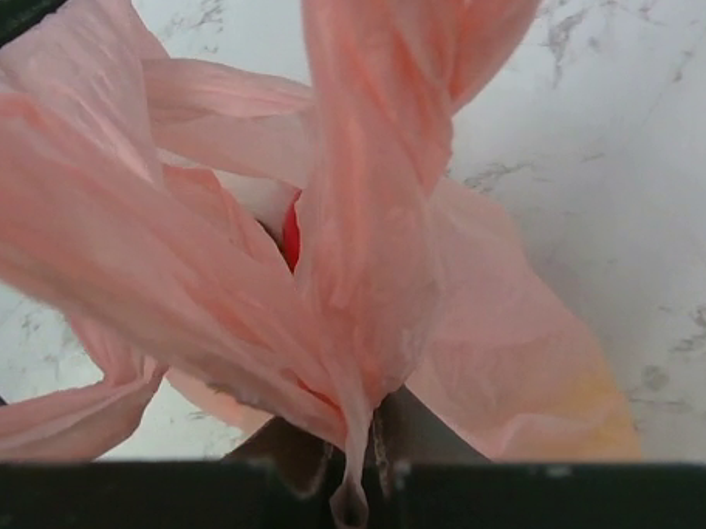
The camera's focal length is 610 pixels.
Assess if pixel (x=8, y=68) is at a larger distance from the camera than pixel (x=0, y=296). nope
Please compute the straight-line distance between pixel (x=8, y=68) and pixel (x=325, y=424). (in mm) ~103 millimetres
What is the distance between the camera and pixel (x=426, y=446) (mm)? ~83 millimetres
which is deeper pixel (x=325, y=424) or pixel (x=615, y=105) pixel (x=615, y=105)
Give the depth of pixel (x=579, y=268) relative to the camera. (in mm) ~342 millimetres
